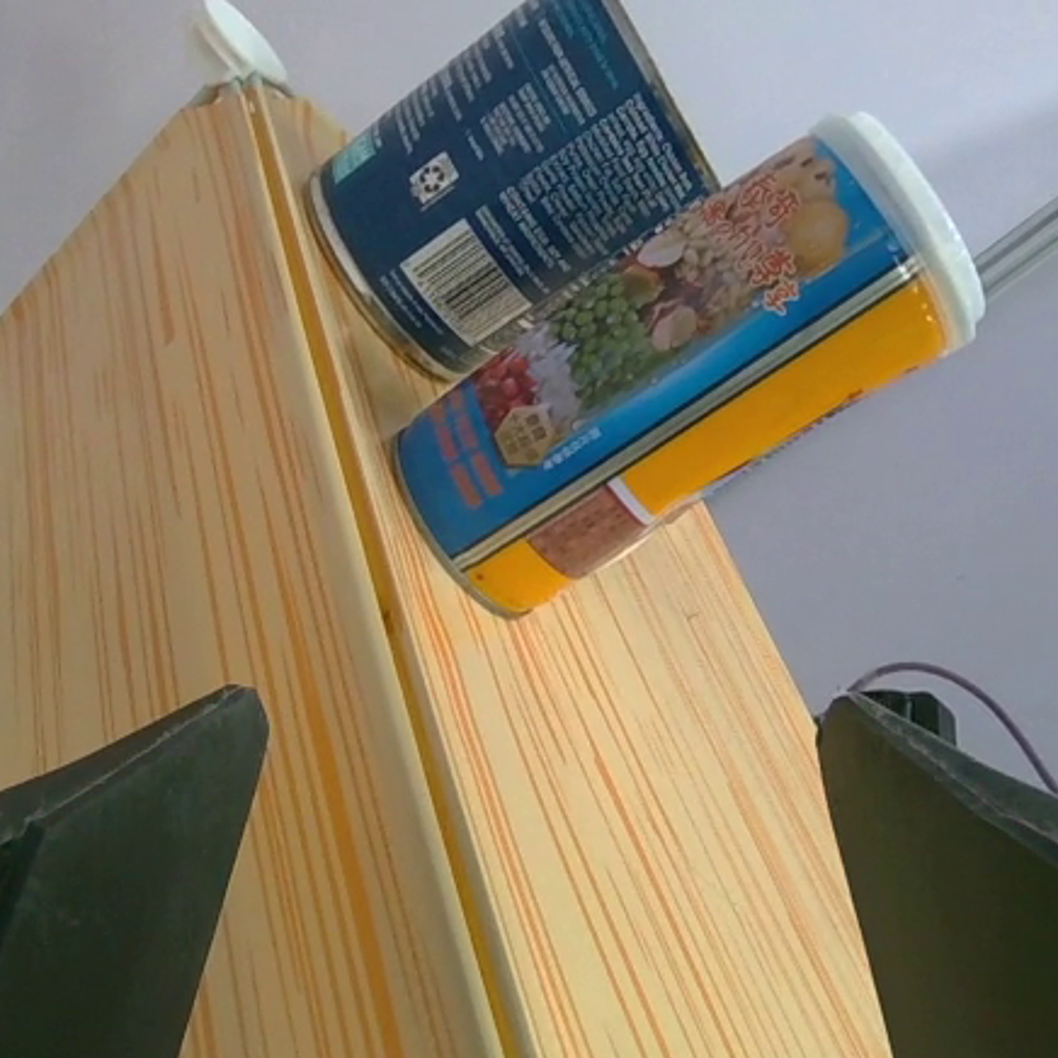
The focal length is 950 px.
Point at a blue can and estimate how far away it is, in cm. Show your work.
Pixel: (501, 183)
Edges: (355, 290), (656, 68)
Span in the image = √((656 - 355)² + (290 - 68)²) = 374 px
True span ≈ 10.8 cm
Depth = focal length · true span / span in the image = 950 · 10.8 / 374 = 27.4 cm
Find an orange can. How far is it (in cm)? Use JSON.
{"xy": [695, 365], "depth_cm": 21.8}
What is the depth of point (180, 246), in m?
0.306
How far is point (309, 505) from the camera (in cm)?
22.5
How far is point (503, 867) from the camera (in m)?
0.182
